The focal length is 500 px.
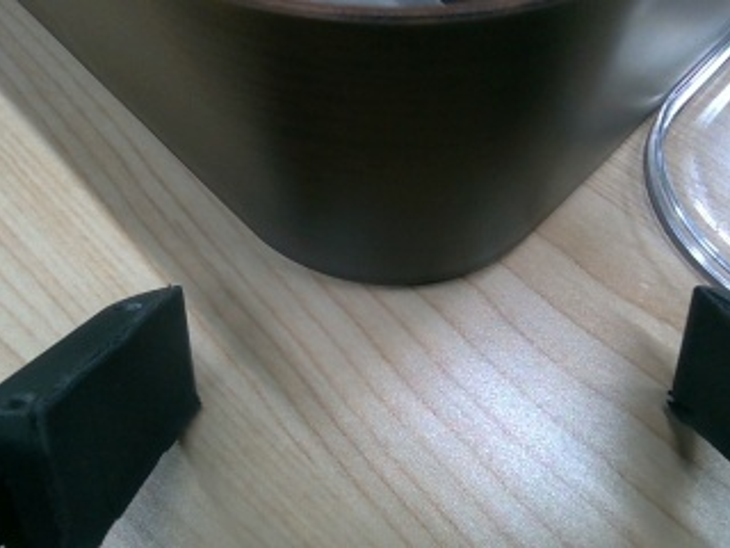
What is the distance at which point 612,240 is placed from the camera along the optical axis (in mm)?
106

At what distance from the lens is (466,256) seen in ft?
0.316

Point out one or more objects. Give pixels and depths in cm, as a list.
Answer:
- box wall (388, 138): 6.4 cm

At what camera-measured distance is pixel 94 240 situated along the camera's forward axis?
11.5 centimetres

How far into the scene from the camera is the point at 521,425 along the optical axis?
9.1 centimetres

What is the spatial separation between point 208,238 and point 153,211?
0.053 feet

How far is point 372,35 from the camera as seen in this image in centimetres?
5.0

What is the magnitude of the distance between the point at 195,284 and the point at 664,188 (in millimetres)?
108

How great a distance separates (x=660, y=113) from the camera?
120 millimetres

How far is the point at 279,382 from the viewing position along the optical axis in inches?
3.84

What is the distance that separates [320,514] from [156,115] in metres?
0.088

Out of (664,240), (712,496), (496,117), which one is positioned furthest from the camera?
(664,240)

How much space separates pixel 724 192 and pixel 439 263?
0.072 m

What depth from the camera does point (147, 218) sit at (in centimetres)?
11.7

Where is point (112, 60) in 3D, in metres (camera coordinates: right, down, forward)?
(-0.051, -0.044, 0.103)

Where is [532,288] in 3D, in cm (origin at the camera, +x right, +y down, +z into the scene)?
(3.5, 0.3, 10.3)

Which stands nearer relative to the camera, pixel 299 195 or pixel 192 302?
pixel 299 195

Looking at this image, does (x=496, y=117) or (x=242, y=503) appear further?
(x=242, y=503)
